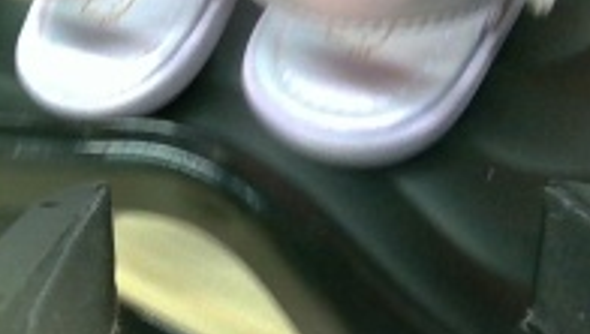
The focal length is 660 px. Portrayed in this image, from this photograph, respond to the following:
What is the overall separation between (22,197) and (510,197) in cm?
11.4

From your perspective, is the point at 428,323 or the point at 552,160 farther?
the point at 552,160

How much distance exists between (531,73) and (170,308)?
0.157m

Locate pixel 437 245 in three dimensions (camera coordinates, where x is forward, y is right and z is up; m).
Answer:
(0.132, 0.028, -0.016)

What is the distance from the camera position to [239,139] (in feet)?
0.471

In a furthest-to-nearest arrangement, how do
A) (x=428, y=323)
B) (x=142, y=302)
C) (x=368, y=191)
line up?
(x=142, y=302), (x=368, y=191), (x=428, y=323)

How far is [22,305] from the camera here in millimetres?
67

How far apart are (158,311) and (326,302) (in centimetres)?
13.5

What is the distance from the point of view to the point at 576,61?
15.5cm

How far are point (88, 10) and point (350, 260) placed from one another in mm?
94

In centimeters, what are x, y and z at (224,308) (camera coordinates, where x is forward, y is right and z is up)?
(24.8, -2.7, -5.4)

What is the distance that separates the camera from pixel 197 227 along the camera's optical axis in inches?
5.90

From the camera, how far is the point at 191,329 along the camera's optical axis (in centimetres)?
23.8

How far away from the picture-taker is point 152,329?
23.3 centimetres

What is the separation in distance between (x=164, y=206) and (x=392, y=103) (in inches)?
2.25

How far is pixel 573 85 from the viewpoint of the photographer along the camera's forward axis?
0.152 metres

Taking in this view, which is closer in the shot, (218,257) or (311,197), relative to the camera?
(311,197)

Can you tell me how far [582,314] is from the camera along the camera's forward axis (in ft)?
0.280

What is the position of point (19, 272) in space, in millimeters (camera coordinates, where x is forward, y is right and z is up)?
(72, -31, -12)

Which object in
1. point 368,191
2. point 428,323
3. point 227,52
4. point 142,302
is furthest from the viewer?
point 142,302

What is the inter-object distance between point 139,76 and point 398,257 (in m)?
0.074

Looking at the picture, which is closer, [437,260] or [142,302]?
[437,260]

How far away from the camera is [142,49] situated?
0.515ft
